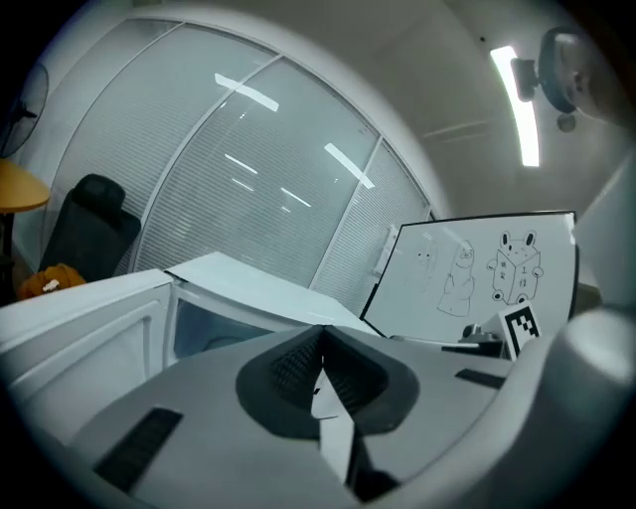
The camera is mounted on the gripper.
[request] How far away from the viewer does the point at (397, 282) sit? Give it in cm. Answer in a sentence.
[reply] The point at (397, 282) lies at roughly 96.7 cm from the camera.
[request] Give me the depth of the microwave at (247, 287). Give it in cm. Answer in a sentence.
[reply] The microwave at (247, 287) is at a depth of 26.2 cm.
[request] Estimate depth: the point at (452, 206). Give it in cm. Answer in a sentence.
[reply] Relative to the camera, the point at (452, 206) sits at a depth of 177.4 cm.
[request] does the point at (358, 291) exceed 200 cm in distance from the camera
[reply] No
